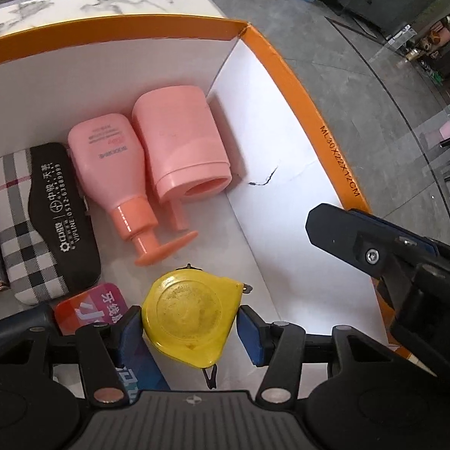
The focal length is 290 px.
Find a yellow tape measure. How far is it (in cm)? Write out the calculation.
Location: (188, 314)
Opposite edges: (171, 358), (203, 271)
Span in pixels = √((203 - 171)² + (358 - 271)²) = 93 px
Real span ≈ 4.9 cm
Distance = focal length · real span / span in pixels = 290 · 4.9 / 93 = 15.3 cm
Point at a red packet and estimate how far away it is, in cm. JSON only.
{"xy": [93, 310], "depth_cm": 16.1}
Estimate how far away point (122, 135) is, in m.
0.167
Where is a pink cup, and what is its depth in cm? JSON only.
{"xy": [181, 135], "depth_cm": 16.9}
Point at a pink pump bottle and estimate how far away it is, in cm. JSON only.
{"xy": [104, 157], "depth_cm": 16.2}
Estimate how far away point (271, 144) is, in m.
0.163
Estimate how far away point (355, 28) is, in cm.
164.7
